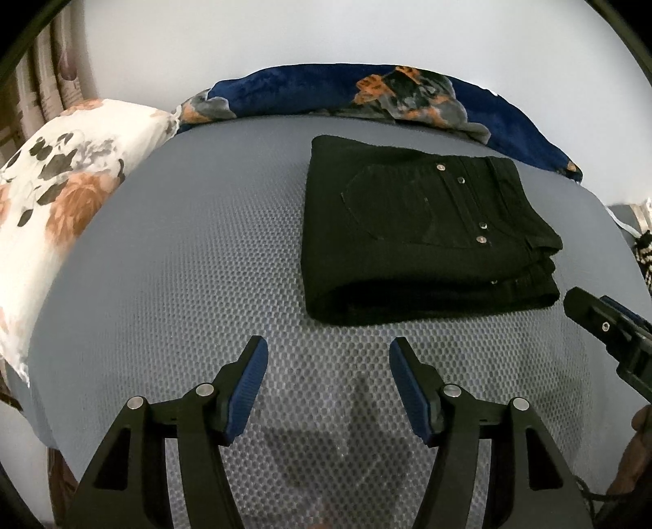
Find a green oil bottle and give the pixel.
This photo doesn't show any green oil bottle.

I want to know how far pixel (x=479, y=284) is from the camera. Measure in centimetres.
Roughly 16.8cm

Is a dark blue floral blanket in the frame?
Yes

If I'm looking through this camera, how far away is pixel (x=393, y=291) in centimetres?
Roughly 16.5cm

